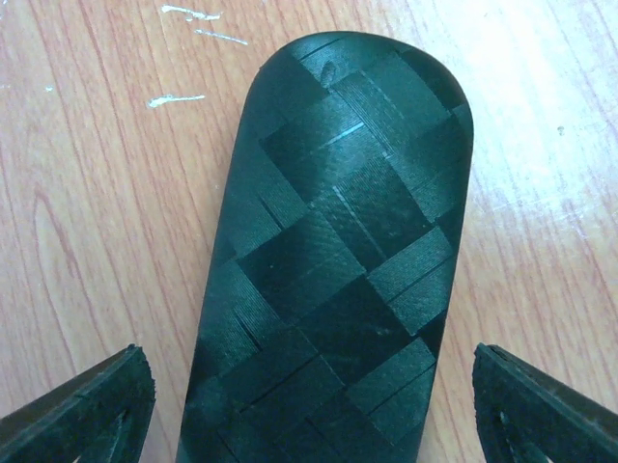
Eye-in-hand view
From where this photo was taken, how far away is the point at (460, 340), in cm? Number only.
11.8
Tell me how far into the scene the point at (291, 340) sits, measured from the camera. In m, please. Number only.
0.083
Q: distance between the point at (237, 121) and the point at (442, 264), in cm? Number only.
8.0
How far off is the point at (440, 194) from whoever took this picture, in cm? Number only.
8.8
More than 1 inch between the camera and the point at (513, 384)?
Yes
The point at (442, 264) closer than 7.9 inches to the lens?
Yes
